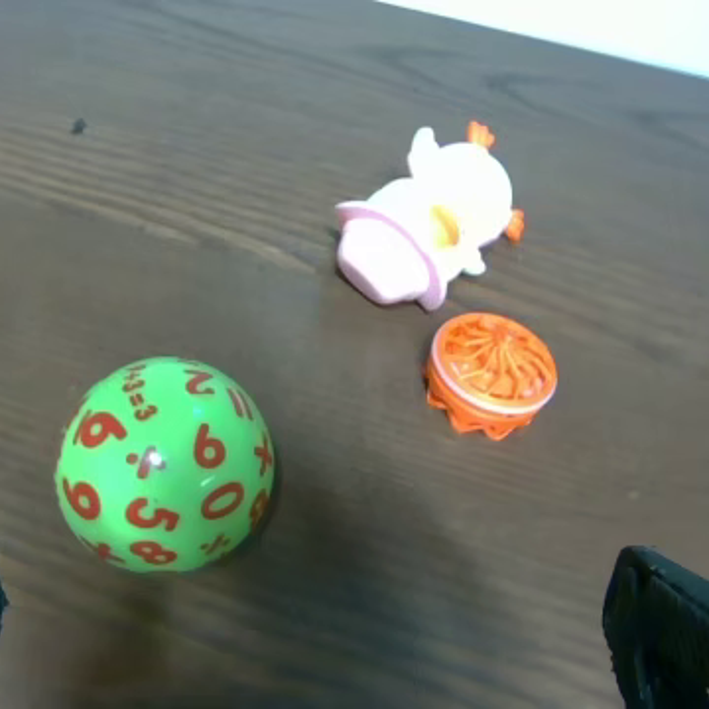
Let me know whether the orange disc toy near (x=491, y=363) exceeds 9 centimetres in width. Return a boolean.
false
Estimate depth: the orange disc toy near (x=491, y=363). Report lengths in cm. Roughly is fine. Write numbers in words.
twenty-six centimetres
